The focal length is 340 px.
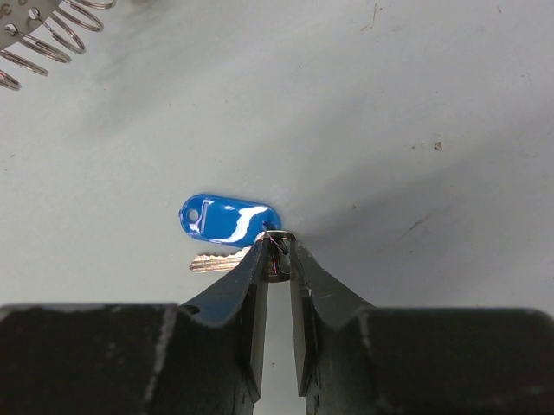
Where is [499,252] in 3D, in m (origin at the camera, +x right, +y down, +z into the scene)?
(0.102, 0.020, 0.156)

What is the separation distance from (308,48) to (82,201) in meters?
0.14

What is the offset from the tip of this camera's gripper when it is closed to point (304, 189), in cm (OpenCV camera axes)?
(1.2, -2.6, 1.5)

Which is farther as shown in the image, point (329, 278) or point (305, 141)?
point (305, 141)

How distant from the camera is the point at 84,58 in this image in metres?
0.18

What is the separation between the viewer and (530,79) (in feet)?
0.52

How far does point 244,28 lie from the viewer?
0.17 meters

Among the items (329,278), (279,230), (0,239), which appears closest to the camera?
(329,278)

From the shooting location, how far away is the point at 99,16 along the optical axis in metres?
0.18

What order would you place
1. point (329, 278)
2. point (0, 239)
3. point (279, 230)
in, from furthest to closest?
point (0, 239), point (279, 230), point (329, 278)

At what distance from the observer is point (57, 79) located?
0.18 metres

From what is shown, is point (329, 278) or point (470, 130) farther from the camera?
point (470, 130)

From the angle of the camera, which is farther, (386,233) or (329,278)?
(386,233)

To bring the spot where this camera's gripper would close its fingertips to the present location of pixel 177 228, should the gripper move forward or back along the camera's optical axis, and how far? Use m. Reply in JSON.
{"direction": "forward", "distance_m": 0.019}

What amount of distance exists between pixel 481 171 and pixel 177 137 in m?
0.15

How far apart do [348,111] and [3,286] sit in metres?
0.20

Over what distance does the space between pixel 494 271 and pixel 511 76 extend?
0.306 ft

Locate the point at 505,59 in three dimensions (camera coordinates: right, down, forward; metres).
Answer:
(0.108, -0.072, 0.161)

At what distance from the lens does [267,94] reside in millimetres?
170

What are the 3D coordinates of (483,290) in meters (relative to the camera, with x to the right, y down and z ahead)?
(0.094, 0.038, 0.156)

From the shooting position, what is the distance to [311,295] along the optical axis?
0.285 feet

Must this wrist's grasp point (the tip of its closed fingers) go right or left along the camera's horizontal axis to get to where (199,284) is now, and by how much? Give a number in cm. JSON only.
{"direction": "left", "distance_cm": 3.9}

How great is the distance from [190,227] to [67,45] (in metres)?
0.12

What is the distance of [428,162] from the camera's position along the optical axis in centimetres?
16.2

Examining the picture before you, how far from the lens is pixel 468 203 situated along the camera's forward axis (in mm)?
159

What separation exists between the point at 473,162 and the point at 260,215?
0.344ft

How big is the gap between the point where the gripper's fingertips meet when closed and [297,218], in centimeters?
2.1
